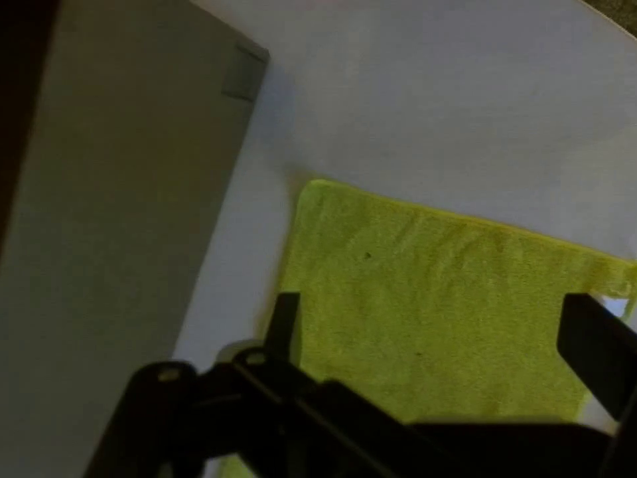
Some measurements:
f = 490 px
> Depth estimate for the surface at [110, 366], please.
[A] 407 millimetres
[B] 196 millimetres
A
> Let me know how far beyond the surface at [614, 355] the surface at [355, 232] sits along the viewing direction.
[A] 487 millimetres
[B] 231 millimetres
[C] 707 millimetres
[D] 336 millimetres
D
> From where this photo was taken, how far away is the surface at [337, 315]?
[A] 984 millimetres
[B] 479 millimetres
B
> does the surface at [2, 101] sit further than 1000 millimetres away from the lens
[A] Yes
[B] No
B
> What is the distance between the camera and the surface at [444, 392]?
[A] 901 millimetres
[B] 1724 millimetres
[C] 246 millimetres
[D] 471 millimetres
D
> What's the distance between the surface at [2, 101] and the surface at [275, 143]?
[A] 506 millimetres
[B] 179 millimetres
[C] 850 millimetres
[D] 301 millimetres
D
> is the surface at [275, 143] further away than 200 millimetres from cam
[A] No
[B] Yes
B
